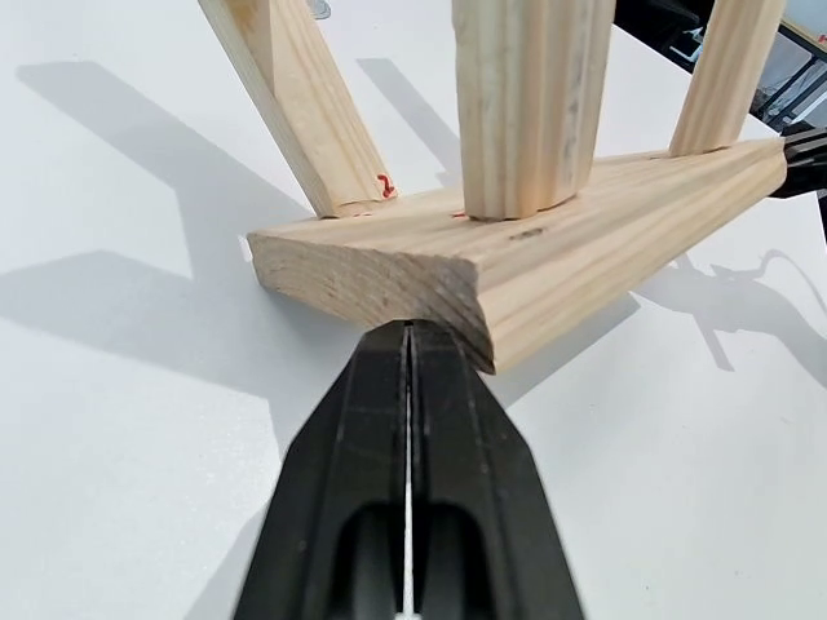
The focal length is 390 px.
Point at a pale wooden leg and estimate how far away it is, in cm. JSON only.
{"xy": [742, 31], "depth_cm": 15.7}
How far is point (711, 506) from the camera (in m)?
0.197
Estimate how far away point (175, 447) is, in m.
0.140
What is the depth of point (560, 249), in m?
0.093
